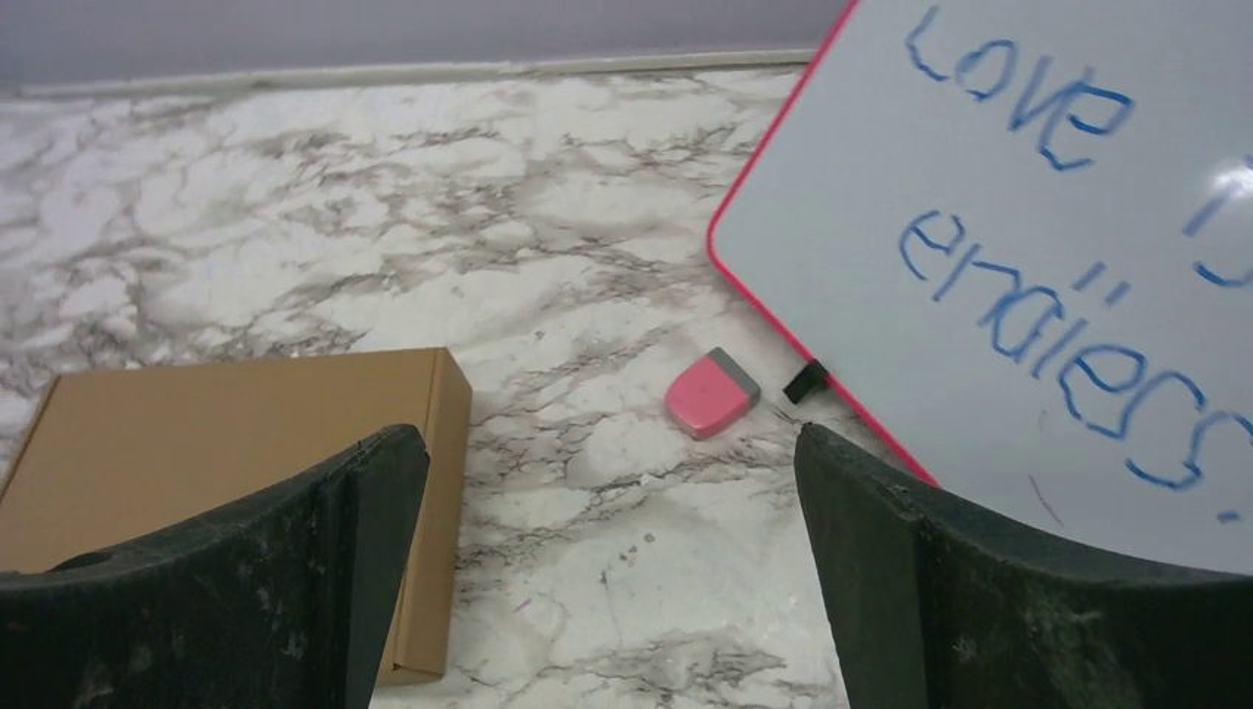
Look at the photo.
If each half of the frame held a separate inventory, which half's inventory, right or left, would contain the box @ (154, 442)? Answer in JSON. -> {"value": "left"}
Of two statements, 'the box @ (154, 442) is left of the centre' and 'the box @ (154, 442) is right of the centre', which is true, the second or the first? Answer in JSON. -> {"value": "the first"}
